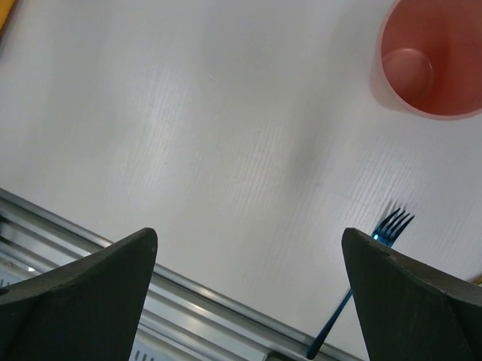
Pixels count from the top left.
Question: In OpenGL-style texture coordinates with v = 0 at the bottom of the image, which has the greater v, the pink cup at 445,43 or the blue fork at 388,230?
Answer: the pink cup

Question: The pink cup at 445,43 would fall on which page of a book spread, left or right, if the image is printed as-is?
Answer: right

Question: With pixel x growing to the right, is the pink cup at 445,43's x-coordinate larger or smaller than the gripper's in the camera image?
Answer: larger

